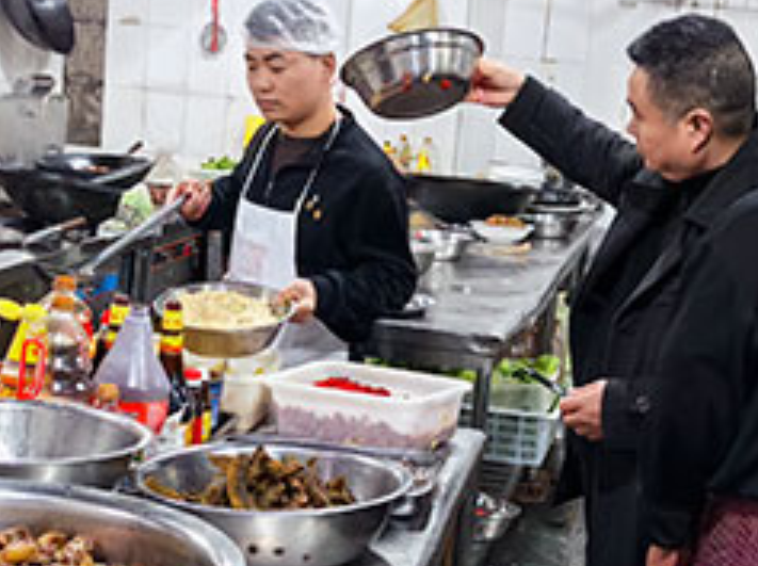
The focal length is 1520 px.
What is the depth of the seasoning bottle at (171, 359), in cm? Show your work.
Edge pixels: (171, 298), (180, 420)
Real span ≈ 21.5 cm
Apparent span = √((180 − 171)² + (420 − 298)²) = 122 px
Distance from the camera = focal length × real span ÷ apparent span = 1520 × 21.5 ÷ 122 = 267.9 cm
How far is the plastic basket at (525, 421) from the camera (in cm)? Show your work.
Edge pixels: (517, 382), (517, 469)
Real span ≈ 26.0 cm
Apparent span = 469 − 382 = 87 px
Distance from the camera = focal length × real span ÷ apparent span = 1520 × 26.0 ÷ 87 = 454.3 cm
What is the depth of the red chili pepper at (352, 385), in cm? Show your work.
Edge pixels: (314, 381), (390, 393)
Real span ≈ 12.7 cm
Apparent span = √((390 − 314)² + (393 − 381)²) = 77 px
Distance from the camera = focal length × real span ÷ apparent span = 1520 × 12.7 ÷ 77 = 250.7 cm
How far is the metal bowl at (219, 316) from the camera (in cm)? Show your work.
Edge pixels: (153, 306), (271, 298)
Real span ≈ 19.8 cm
Apparent span = √((271 − 153)² + (306 − 298)²) = 118 px
Distance from the camera = focal length × real span ÷ apparent span = 1520 × 19.8 ÷ 118 = 255.1 cm
